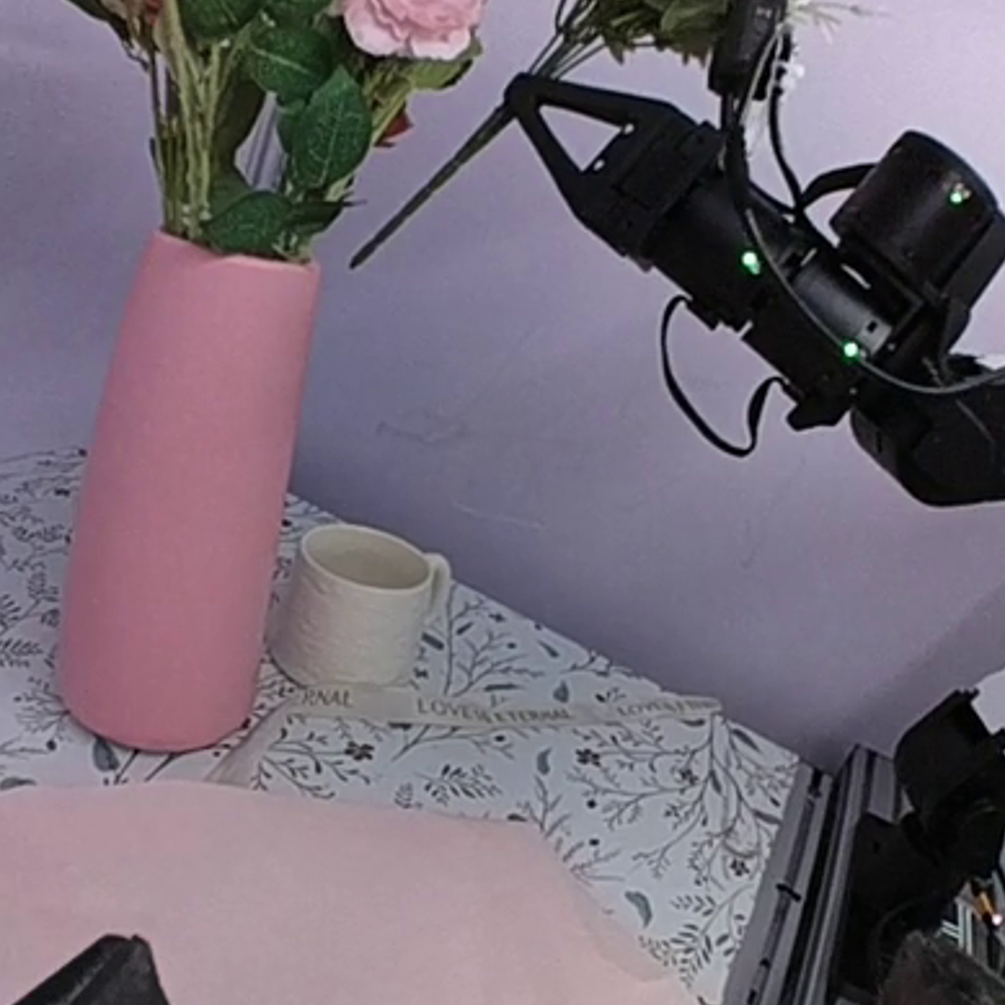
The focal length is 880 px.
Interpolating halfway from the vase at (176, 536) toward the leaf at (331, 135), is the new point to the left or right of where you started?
Right.

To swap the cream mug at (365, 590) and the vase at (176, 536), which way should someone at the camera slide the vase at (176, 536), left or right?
Right.

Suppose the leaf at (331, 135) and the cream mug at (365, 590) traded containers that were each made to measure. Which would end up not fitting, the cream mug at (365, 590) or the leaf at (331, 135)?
The cream mug.

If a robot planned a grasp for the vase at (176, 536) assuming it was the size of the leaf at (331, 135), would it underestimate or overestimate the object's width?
Underestimate.

